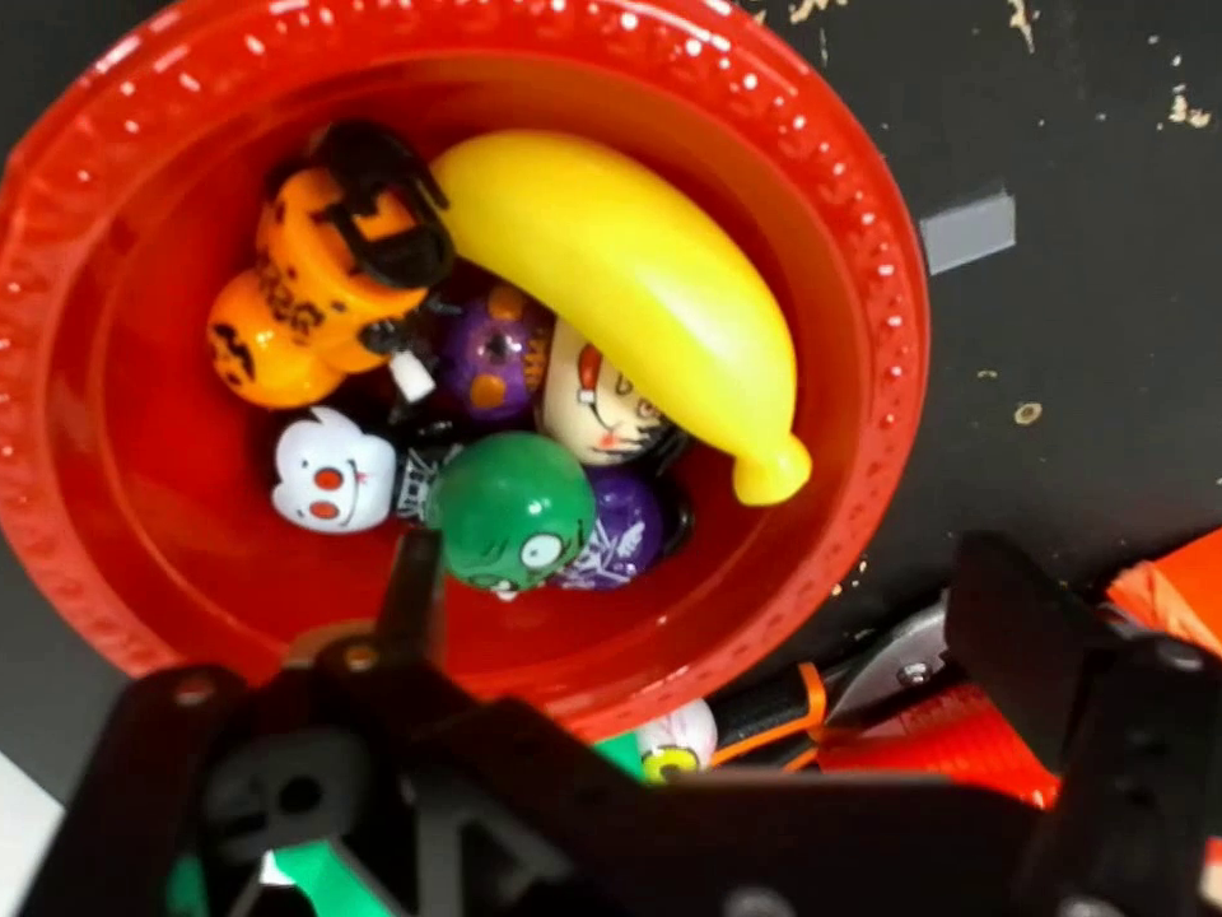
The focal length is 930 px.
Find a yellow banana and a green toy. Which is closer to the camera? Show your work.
Yellow banana: at (567, 218), depth ~ 15.4 cm
Green toy: at (509, 498), depth ~ 18.2 cm
Comparison: 15.4 < 18.2
Closer to the camera: yellow banana
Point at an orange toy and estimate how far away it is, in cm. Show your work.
Pixel: (306, 322)
Opposite edges: (258, 233), (406, 316)
Span in pixels = sqrt((406 - 258)**2 + (316 - 233)**2) = 170 px
Actual span ~ 2.9 cm
Depth = focal length * actual span / span in pixels = 930 * 2.9 / 170 = 15.9 cm
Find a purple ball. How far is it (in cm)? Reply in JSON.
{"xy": [629, 530], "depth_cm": 20.4}
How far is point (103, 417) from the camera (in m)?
0.174
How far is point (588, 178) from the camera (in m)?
0.153
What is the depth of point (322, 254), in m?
0.155
